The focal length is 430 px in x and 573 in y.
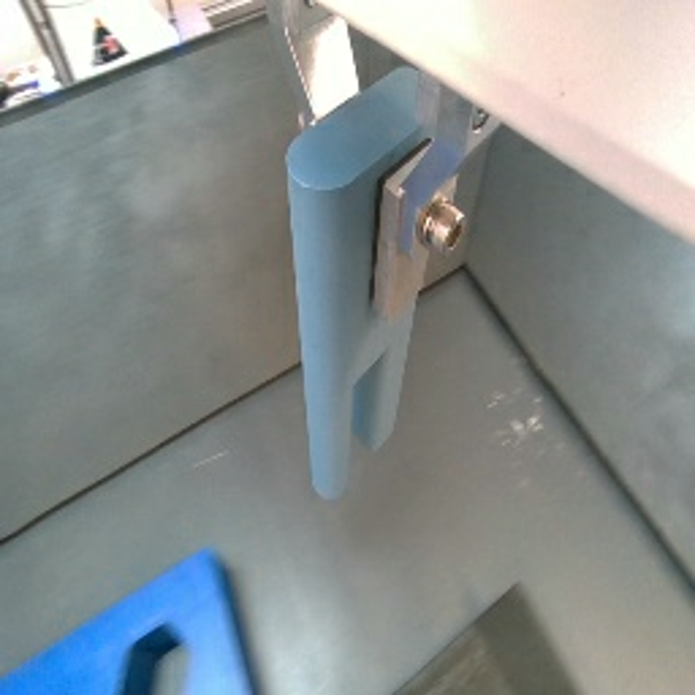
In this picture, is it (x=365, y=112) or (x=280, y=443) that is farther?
(x=280, y=443)

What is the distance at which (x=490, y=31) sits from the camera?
0.239 feet

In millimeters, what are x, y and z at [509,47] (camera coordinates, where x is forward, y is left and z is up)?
(72, -29, 39)

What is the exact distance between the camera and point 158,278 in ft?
1.112

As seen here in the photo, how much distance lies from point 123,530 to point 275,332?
0.561 feet

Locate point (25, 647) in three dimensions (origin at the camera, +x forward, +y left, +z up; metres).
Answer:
(0.302, 0.224, -0.160)

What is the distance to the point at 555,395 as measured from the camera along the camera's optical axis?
0.368 meters

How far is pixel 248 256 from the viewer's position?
35.9 cm

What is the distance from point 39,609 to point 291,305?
25.9 cm

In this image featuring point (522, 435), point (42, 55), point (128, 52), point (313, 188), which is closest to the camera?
point (313, 188)

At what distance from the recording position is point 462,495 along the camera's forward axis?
33.8 centimetres

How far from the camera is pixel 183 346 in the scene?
0.353m

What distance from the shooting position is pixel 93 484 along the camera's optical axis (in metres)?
0.346

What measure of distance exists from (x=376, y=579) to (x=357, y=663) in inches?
1.74

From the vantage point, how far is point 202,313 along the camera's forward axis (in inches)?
13.93

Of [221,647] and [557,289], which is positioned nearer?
[221,647]

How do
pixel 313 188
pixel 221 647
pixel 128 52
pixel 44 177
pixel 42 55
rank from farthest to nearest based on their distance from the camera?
pixel 42 55
pixel 128 52
pixel 44 177
pixel 221 647
pixel 313 188

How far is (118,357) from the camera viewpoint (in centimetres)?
33.7

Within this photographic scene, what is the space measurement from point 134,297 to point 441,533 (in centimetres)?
27.7

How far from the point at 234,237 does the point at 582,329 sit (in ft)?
0.973

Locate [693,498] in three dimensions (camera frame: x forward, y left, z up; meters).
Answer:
(0.300, -0.252, -0.079)

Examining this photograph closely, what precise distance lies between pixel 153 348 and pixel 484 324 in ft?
0.979

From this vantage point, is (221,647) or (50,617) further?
(50,617)
